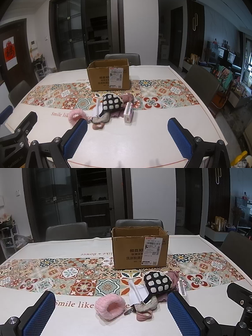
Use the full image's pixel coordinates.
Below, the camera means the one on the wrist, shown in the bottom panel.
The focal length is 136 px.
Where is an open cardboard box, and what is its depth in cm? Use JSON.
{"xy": [140, 250], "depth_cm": 54.4}
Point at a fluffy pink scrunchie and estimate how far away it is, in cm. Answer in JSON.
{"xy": [111, 306], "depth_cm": 35.9}
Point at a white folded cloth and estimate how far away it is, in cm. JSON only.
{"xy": [137, 293], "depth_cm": 41.8}
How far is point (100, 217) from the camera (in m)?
3.62
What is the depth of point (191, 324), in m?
0.07
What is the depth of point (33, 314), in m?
0.07
